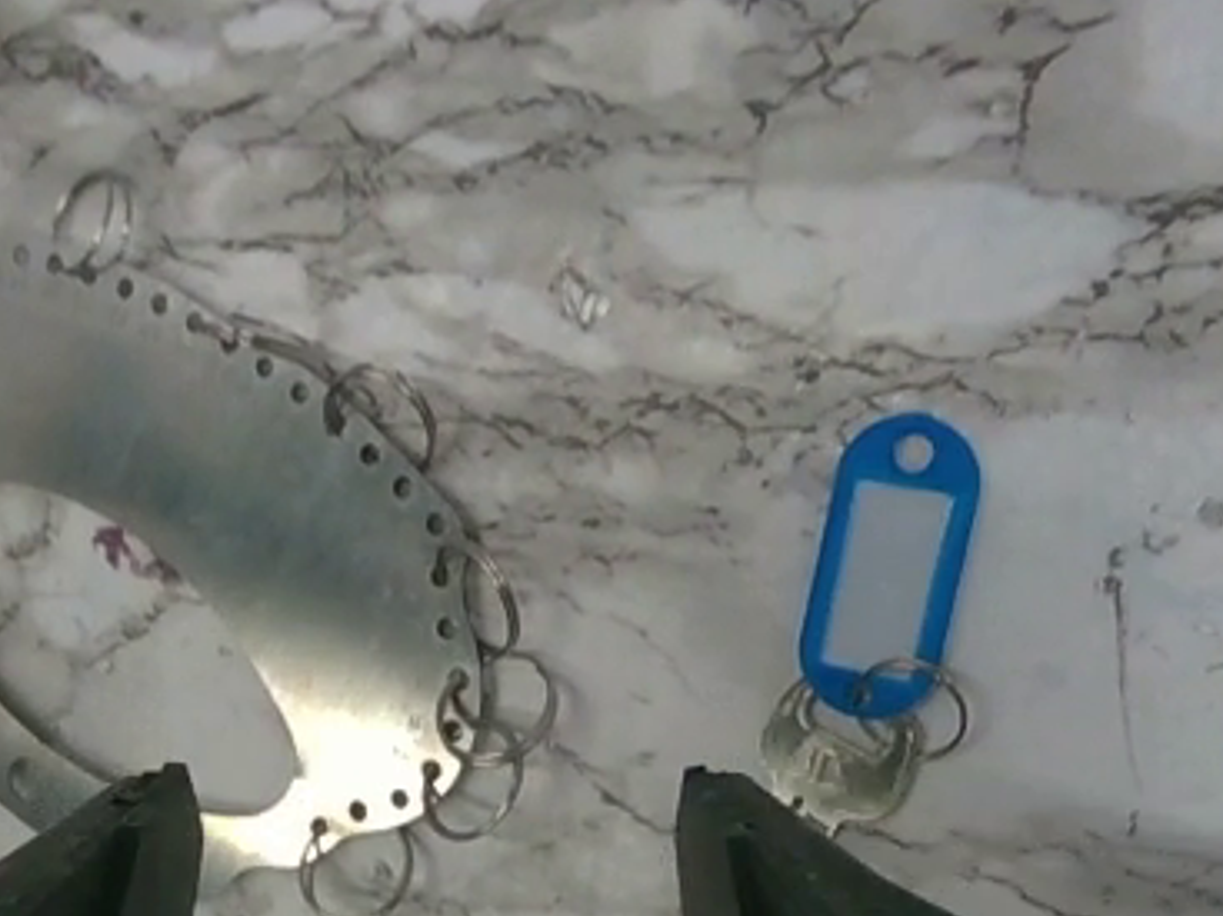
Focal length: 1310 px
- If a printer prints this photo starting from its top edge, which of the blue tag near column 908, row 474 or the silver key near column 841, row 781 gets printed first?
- The blue tag
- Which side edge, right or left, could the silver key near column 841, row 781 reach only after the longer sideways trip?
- Left
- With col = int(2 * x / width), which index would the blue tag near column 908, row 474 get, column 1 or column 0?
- Column 1
